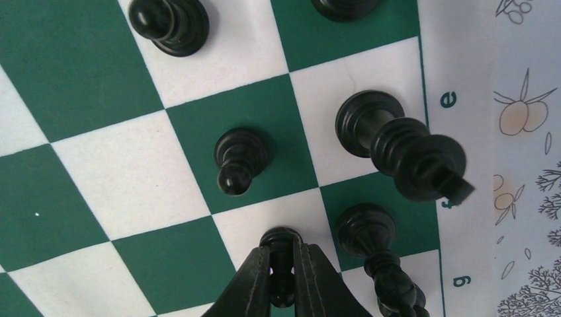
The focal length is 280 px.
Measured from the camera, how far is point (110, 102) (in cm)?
8.0

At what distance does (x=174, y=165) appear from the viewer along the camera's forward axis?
0.088m

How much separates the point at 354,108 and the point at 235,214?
0.051 metres

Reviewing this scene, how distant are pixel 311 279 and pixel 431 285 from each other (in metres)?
0.068

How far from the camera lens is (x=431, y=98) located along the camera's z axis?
0.084 m

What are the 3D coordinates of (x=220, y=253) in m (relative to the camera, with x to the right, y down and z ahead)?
(-0.022, 0.033, 0.101)

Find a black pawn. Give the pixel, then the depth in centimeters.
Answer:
[280,240], 9.5 centimeters

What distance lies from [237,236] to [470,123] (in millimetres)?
83

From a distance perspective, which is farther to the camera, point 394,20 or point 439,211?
point 439,211

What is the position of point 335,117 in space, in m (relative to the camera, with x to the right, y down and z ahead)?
(0.016, -0.013, 0.084)

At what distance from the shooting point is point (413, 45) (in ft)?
0.256

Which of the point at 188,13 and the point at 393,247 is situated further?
the point at 393,247

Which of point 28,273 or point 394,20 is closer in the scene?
point 394,20

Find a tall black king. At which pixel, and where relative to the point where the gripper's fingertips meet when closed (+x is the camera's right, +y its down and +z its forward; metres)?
(410, 159), offset (0.021, -0.034, -0.045)

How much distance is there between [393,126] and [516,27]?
55 mm

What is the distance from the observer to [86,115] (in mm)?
81

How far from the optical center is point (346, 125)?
8.0 cm

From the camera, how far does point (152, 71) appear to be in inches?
3.05

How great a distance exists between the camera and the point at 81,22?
2.85 inches
